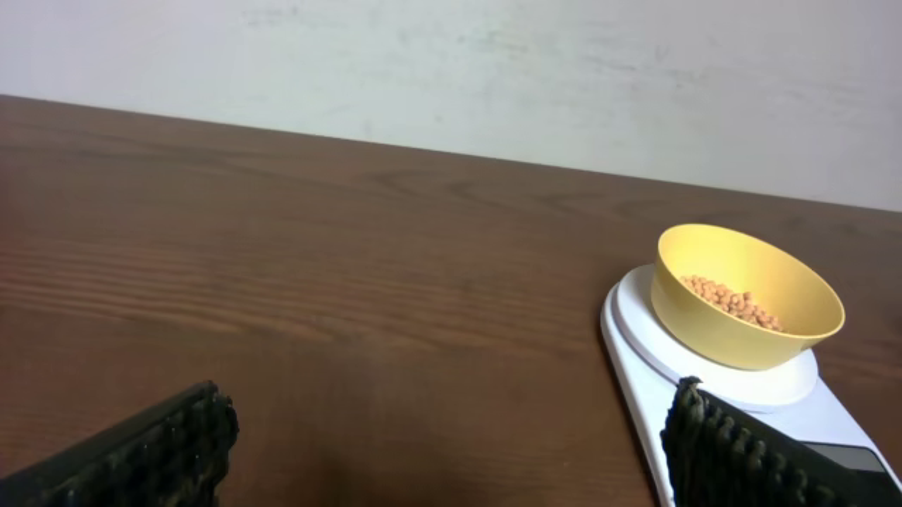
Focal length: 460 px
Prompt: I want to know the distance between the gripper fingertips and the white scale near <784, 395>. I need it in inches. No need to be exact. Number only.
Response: 11

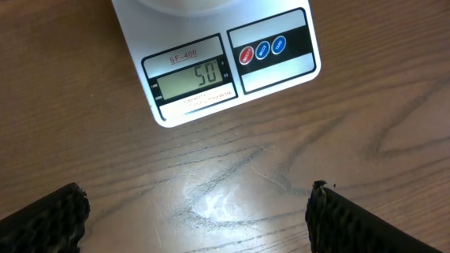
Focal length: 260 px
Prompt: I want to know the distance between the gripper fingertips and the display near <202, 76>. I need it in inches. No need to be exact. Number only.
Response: 5

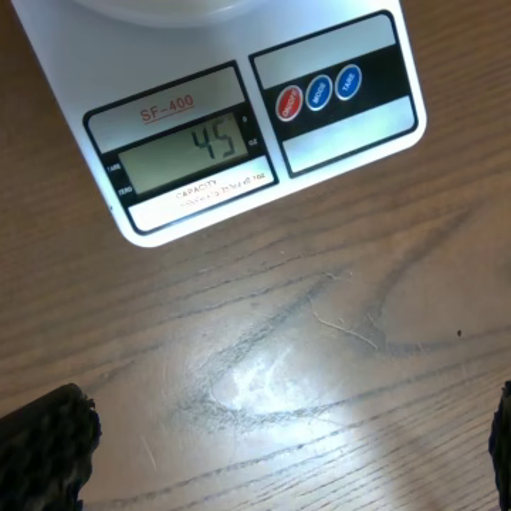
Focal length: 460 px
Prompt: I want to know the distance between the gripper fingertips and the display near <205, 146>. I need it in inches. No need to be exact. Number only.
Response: 5

